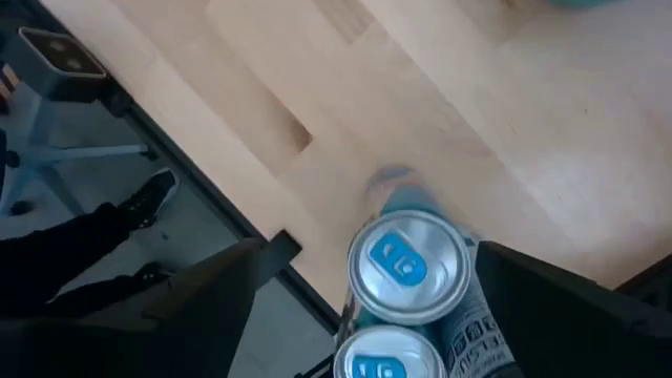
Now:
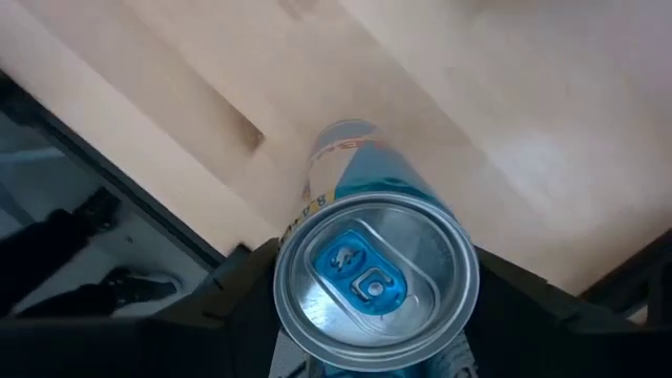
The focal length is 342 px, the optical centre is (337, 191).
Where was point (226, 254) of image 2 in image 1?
[269, 236]
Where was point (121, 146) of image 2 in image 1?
[193, 139]
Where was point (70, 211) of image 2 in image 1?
[116, 205]
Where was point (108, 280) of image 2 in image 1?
[142, 274]
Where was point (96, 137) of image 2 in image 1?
[173, 130]
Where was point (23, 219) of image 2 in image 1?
[75, 211]
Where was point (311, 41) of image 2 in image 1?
[359, 60]
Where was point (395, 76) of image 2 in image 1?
[428, 93]
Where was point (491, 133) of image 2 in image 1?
[512, 148]
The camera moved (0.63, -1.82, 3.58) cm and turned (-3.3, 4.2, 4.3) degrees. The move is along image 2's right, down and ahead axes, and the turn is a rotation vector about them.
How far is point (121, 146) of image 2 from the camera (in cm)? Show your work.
Match in image 1: (193, 139)
Lens distortion: small
Without the rotation = (193, 139) rotated by (3.3, -4.2, -4.3) degrees = (156, 129)
Shift in x = 156 - 121 = 35 px
Pixels from centre = 156 - 337 = -181 px
Depth = (focal length * move right - pixels from centre * move ahead) / shift = (342 * 0.63 - (-181) * 3.58) / 35 = (215.46 - (-647.98)) / 35 = 863.44 / 35 = 24.7 cm
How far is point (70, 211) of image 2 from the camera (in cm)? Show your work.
Match in image 1: (116, 205)
Lens distortion: small
Without the rotation = (116, 205) rotated by (3.3, -4.2, -4.3) degrees = (80, 204)
Shift in x = 80 - 70 = 10 px
Pixels from centre = 80 - 337 = -257 px
Depth = (focal length * move right - pixels from centre * move ahead) / shift = (342 * 0.63 - (-257) * 3.58) / 10 = (215.46 - (-920.06)) / 10 = 1135.52 / 10 = 113.6 cm
